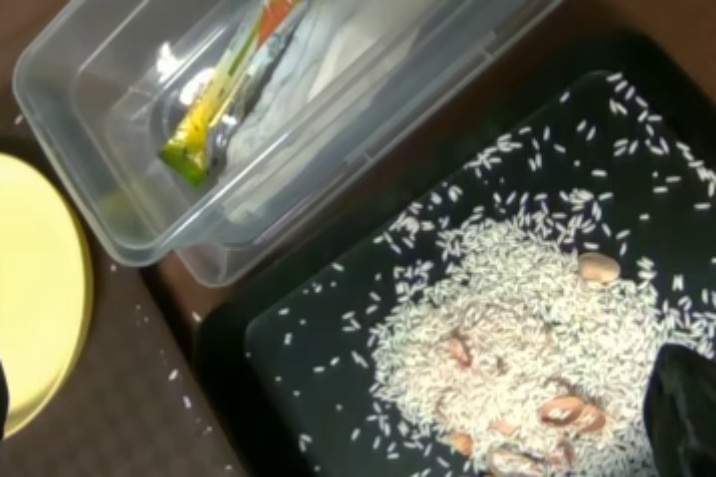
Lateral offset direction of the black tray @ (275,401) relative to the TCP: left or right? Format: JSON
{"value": "left"}
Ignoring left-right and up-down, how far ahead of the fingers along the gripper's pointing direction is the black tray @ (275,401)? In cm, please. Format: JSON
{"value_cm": 19.7}
